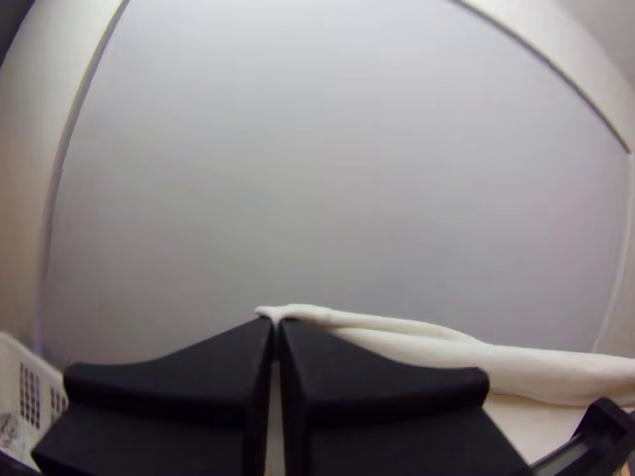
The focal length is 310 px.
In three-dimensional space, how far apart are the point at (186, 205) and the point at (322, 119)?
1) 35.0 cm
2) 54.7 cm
1
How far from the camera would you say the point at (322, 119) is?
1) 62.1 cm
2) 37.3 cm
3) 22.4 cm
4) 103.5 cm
1
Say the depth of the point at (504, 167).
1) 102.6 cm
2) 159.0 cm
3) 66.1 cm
3
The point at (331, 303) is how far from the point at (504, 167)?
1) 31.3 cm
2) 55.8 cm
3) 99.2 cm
2
